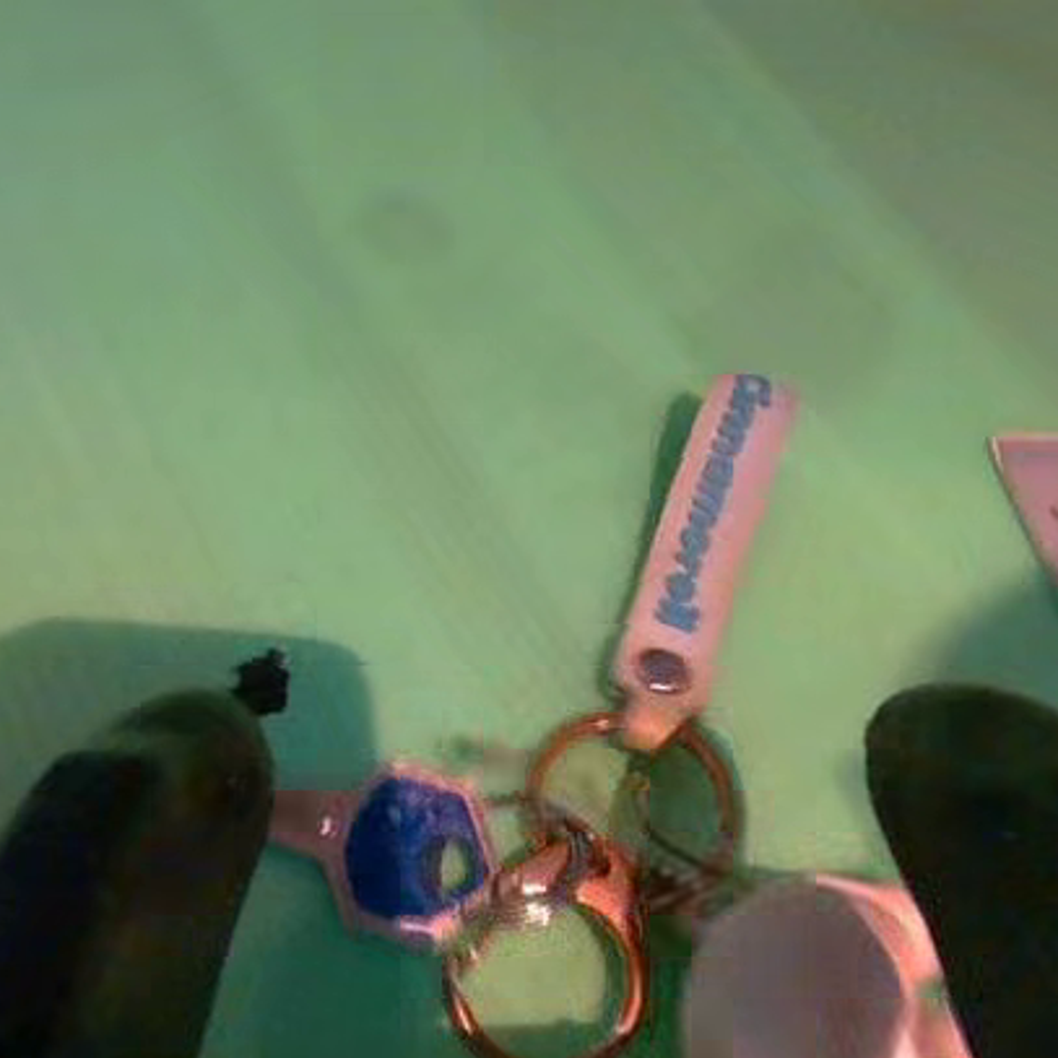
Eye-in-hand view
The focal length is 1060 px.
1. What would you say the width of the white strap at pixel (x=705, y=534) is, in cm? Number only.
1.6
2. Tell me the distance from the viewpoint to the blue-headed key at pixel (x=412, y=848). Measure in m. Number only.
0.143
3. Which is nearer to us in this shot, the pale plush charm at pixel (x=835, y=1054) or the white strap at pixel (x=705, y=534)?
pale plush charm
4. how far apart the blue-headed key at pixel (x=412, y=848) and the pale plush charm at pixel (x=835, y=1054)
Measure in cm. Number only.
5.8
